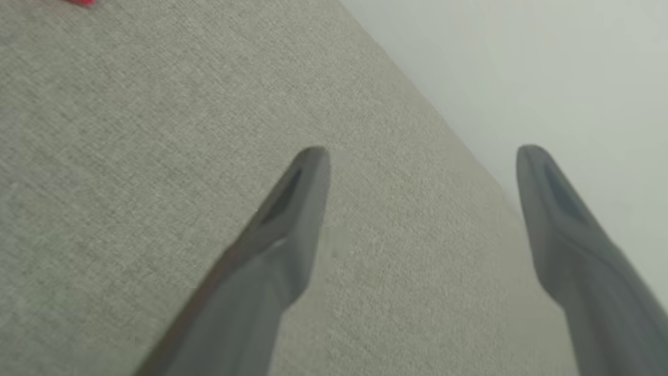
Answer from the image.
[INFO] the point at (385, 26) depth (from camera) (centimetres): 61.6
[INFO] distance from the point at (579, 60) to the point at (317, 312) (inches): 20.2
